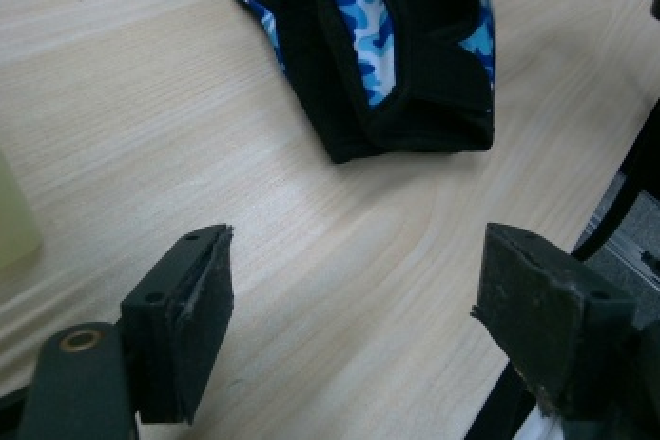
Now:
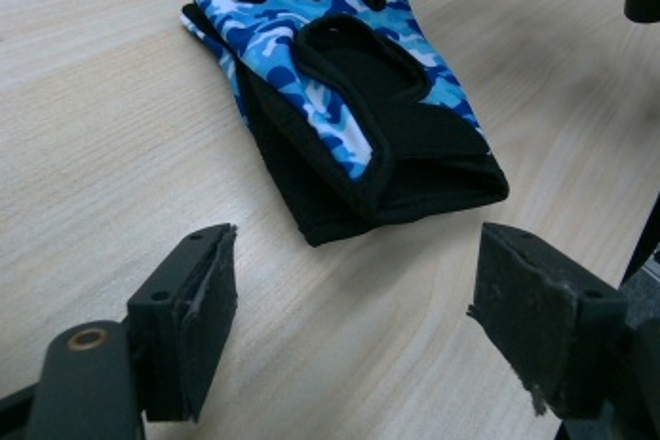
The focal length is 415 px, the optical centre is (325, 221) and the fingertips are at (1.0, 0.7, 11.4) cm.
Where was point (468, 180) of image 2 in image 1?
[461, 127]
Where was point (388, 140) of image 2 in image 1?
[412, 77]
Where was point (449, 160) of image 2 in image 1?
[453, 109]
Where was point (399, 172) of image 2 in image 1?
[407, 108]
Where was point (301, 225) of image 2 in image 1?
[327, 146]
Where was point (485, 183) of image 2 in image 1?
[473, 133]
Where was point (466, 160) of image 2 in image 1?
[467, 112]
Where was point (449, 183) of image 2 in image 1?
[447, 127]
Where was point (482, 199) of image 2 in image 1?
[466, 145]
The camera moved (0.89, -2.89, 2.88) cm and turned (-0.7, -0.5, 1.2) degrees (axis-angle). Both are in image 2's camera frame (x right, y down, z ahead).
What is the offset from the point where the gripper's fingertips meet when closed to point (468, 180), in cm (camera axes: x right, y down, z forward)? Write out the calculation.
In image 1: (461, 127)
Lens distortion: small
Corrected for the turn = (461, 127) rotated by (0.7, 0.5, -1.2) degrees = (463, 118)
Parallax in y = 118 − 180 = -62 px
Pixels from centre = 118 − 221 = -103 px
Depth = (focal length × move down − pixels from centre × move ahead) ÷ parallax = (415 × (-2.89) − (-103) × 2.88) ÷ (-62) = (-1199.35 − (-296.64)) ÷ (-62) = -902.71 ÷ (-62) = 14.6 cm
Right of the camera = (x − centre x) × depth ÷ focal length = (468 − 325) × 14.6 ÷ 415 = 5.0 cm
Down from the camera = (y − centre y) × depth ÷ focal length = (180 − 221) × 14.6 ÷ 415 = -1.4 cm
From the fingertips = (right, down, depth) − fingertips = (5.0, -1.4, 14.6) − (1.0, 0.7, 11.4) = (4.0, -2.1, 3.2) cm
Between the fingers? no
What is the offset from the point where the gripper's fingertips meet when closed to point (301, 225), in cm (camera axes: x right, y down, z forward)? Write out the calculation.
In image 1: (327, 146)
Lens distortion: small
Corrected for the turn = (327, 146) rotated by (0.7, 0.5, -1.2) degrees = (329, 141)
Parallax in y = 141 − 225 = -84 px
Pixels from centre = 141 − 221 = -80 px
Depth = (focal length × move down − pixels from centre × move ahead) ÷ parallax = (415 × (-2.89) − (-80) × 2.88) ÷ (-84) = (-1199.35 − (-230.4)) ÷ (-84) = -968.95 ÷ (-84) = 11.5 cm
Right of the camera = (x − centre x) × depth ÷ focal length = (301 − 325) × 11.5 ÷ 415 = -0.7 cm
Down from the camera = (y − centre y) × depth ÷ focal length = (225 − 221) × 11.5 ÷ 415 = 0.1 cm
From the fingertips = (right, down, depth) − fingertips = (-0.7, 0.1, 11.5) − (1.0, 0.7, 11.4) = (-1.7, -0.6, 0.1) cm
Between the fingers? yes
